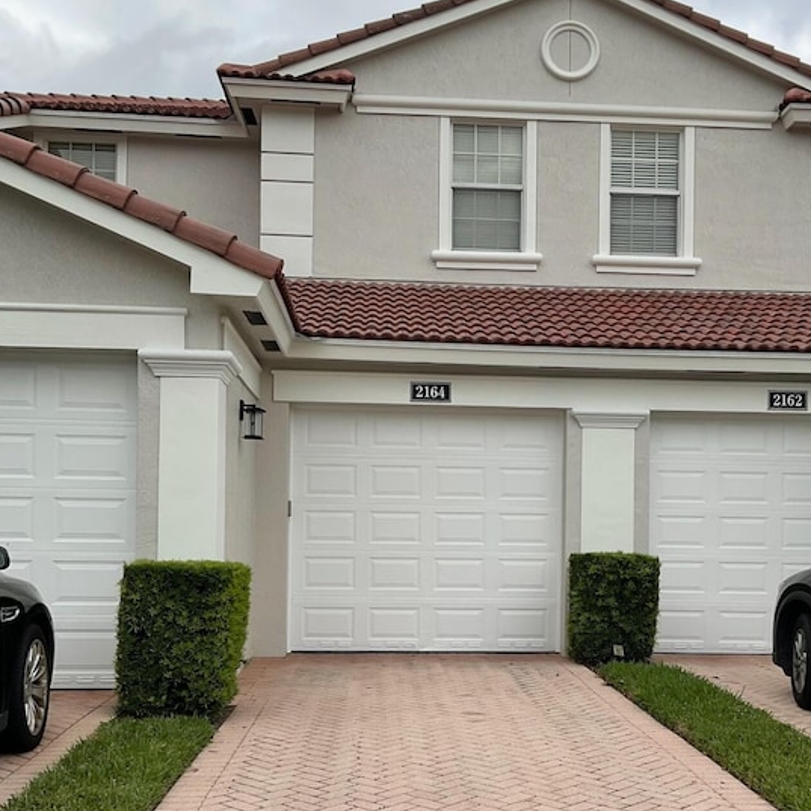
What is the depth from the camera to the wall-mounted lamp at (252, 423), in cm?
1039.8
